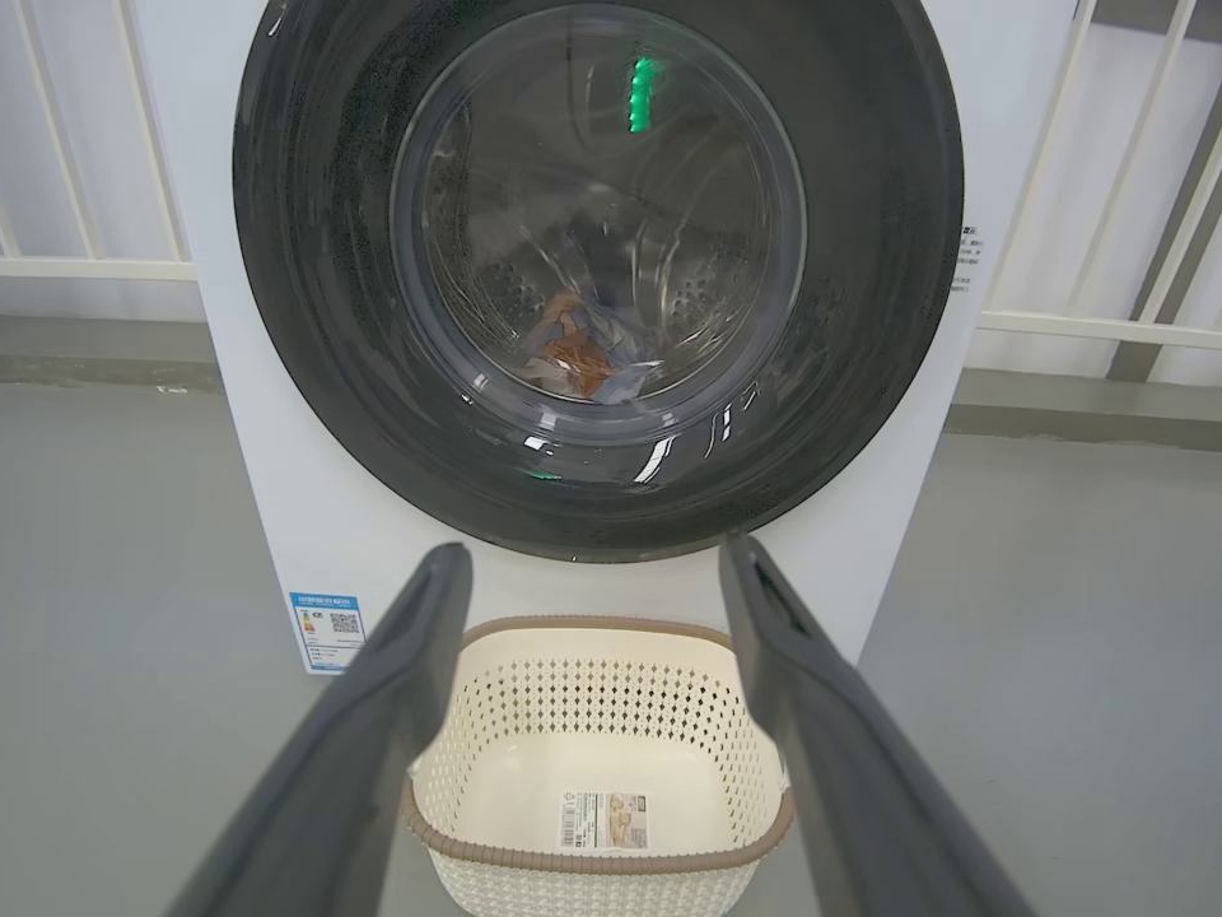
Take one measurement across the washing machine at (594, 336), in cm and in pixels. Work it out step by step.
Real size ≈ 58.2 cm
Edges: (213, 336), (969, 336)
Apparent size = 969 − 213 = 756 px
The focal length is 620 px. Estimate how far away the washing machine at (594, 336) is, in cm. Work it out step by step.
Distance = focal length × real size / apparent size = 620 × 58.2 / 756 = 47.7 cm
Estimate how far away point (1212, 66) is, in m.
1.112
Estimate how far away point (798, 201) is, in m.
0.427
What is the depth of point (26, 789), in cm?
53.1
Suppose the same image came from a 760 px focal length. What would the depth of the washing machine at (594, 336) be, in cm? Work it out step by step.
Distance = focal length × real size / apparent size = 760 × 58.2 / 756 = 58.5 cm
